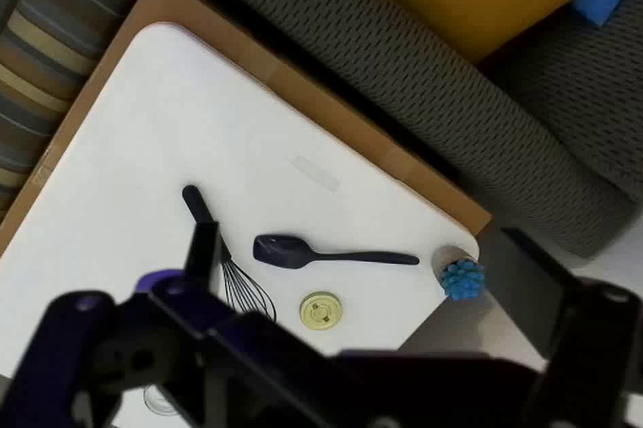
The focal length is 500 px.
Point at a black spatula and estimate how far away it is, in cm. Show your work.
Pixel: (286, 251)
Edge pixels: (252, 247), (392, 264)
Size in pixels = √((392 − 252)² + (264 − 247)²) = 141 px
True size ≈ 22.0 cm
Distance from the camera = focal length × true size ÷ size in pixels = 500 × 22.0 ÷ 141 = 78.0 cm
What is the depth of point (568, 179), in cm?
80.0
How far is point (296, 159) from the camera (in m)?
0.697
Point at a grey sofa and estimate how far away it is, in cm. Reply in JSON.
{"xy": [444, 87], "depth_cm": 73.9}
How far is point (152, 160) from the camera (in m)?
0.684
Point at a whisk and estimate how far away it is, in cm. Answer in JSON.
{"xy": [196, 203], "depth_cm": 69.5}
